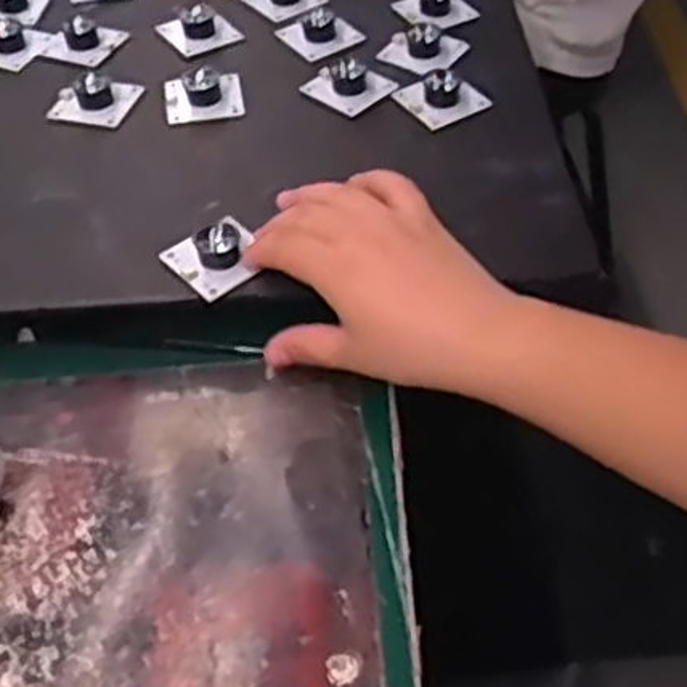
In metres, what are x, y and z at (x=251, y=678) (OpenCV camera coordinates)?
(-0.036, 0.130, 0.377)

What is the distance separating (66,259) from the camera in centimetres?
49.4

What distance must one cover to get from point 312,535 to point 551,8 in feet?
2.61

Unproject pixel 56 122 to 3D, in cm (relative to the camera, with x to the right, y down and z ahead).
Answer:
(-16.5, -12.7, 57.0)

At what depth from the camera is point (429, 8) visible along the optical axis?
637 millimetres

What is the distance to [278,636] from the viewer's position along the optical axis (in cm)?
38.8

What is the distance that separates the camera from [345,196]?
0.46 meters

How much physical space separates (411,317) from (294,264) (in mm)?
61

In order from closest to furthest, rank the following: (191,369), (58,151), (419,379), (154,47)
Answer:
1. (419,379)
2. (191,369)
3. (58,151)
4. (154,47)

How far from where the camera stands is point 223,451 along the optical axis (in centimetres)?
45.1

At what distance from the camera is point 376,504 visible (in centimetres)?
42.8

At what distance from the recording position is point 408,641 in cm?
38.2

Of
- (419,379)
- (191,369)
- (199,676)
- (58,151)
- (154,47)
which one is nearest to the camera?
(199,676)

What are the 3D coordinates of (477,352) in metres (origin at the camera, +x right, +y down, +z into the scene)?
(0.059, 0.004, 0.422)

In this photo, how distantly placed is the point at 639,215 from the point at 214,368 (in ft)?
4.95

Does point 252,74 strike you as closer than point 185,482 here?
No

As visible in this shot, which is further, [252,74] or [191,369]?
[252,74]

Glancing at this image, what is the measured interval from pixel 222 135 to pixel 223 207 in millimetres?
69

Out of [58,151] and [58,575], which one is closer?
[58,575]

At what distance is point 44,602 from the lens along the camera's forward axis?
40.4cm

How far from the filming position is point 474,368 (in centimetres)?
42.3

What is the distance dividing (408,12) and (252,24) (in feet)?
0.34

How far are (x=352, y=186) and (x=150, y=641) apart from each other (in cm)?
22.6
